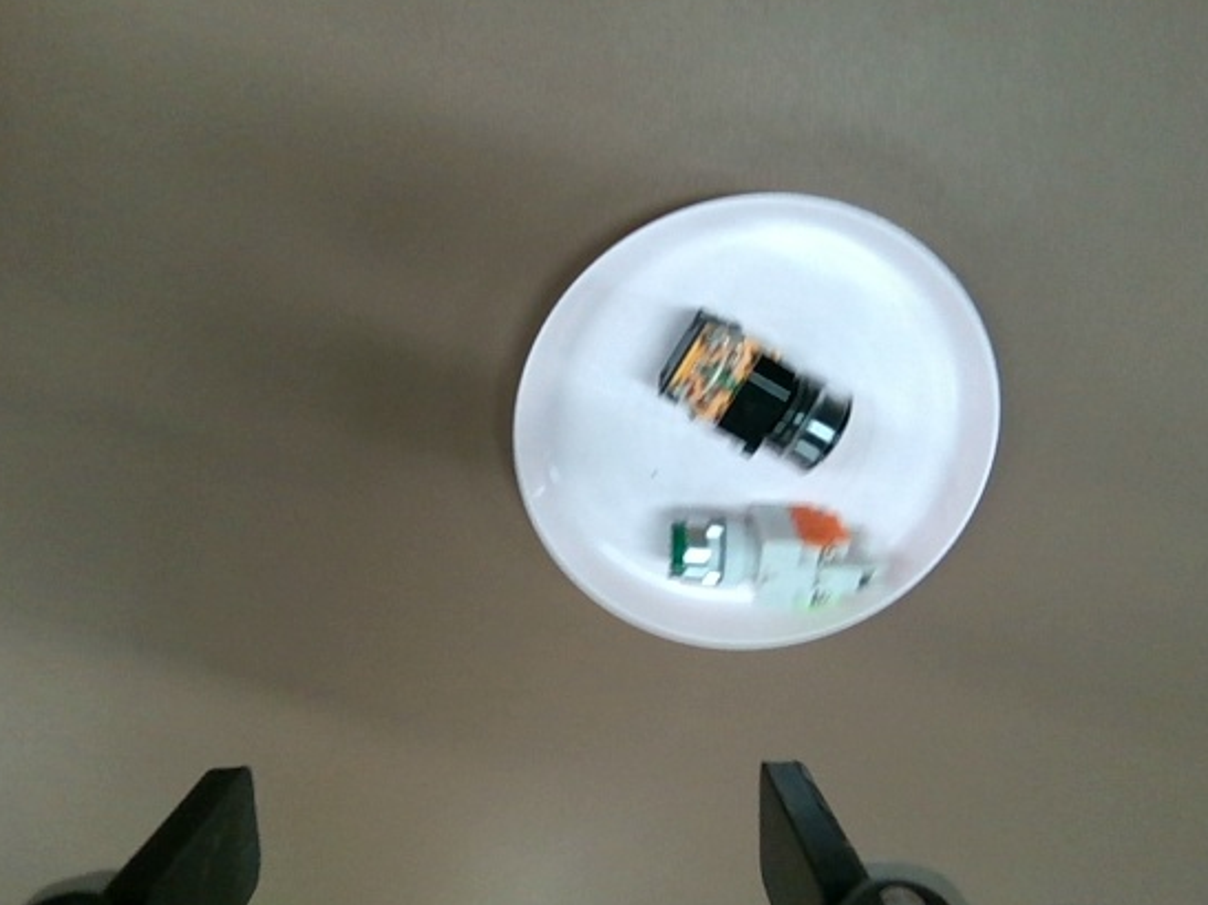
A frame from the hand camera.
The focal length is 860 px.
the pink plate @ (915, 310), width About 18.7 cm
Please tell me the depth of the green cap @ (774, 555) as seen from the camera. About 33.5 cm
